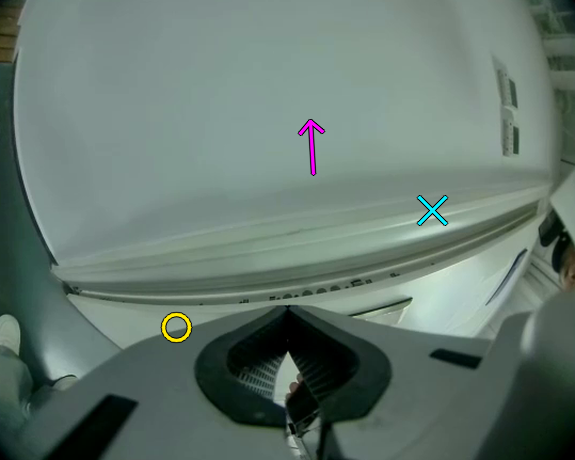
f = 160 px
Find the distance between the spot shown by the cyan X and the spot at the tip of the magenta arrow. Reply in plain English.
24.5 centimetres or so.
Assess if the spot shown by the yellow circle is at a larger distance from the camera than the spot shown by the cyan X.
yes
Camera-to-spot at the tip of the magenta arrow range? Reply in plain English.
Estimated at 17.8 centimetres.
